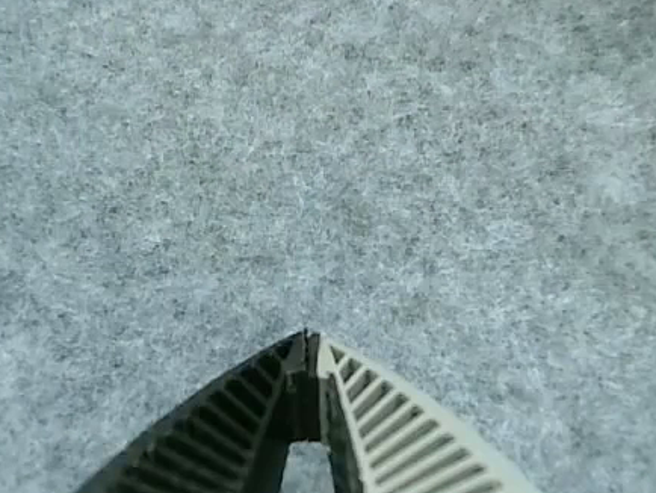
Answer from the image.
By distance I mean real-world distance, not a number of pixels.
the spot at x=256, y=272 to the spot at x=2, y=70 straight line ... 73 millimetres.
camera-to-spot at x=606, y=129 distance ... 137 millimetres.
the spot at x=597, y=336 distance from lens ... 132 millimetres.
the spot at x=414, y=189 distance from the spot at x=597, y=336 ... 46 millimetres.
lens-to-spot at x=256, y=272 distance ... 142 millimetres.
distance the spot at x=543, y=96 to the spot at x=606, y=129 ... 14 millimetres.
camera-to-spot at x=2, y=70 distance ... 153 millimetres.
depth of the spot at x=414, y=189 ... 140 millimetres.
